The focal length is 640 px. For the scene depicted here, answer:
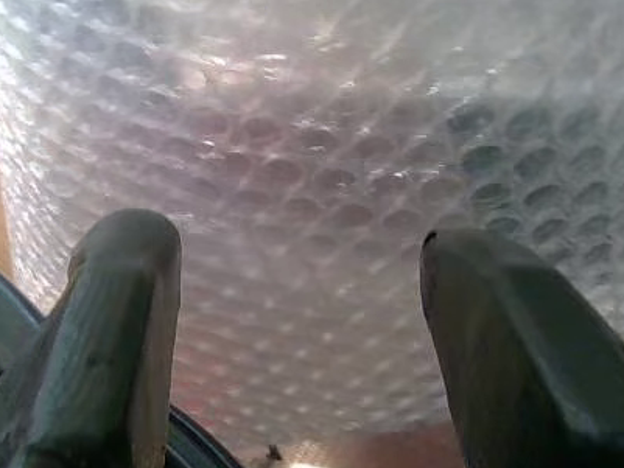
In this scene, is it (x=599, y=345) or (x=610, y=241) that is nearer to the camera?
(x=599, y=345)

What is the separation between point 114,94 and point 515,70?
0.07 metres

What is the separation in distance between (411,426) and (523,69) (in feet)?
0.37

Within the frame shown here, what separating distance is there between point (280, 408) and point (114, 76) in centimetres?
10.6

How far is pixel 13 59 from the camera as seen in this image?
0.13 meters

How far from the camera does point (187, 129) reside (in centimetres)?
12.3

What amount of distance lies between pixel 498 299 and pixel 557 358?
0.035 ft

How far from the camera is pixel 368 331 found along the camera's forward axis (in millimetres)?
159

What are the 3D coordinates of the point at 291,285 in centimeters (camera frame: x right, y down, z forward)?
(-0.5, 1.2, 14.8)

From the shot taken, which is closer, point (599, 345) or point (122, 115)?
point (599, 345)

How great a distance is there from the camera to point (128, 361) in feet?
0.20

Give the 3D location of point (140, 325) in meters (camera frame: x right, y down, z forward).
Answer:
(-0.018, 0.010, 0.066)

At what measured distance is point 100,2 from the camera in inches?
4.29

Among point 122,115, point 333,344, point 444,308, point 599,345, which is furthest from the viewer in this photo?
point 333,344

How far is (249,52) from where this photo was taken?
0.363 feet

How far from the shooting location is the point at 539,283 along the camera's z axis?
7.7cm

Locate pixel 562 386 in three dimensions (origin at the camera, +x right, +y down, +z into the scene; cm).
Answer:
(2.4, 1.5, 6.4)

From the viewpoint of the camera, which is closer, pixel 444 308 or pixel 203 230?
pixel 444 308

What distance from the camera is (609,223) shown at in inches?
5.81

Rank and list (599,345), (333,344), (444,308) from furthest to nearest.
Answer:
(333,344), (444,308), (599,345)

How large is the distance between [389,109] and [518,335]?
5.5cm

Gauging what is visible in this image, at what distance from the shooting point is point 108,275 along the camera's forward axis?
70 mm
